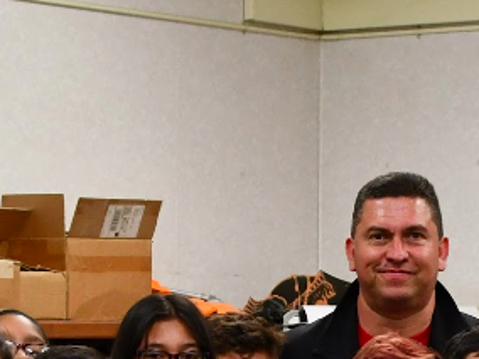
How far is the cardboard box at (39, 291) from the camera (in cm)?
522.7
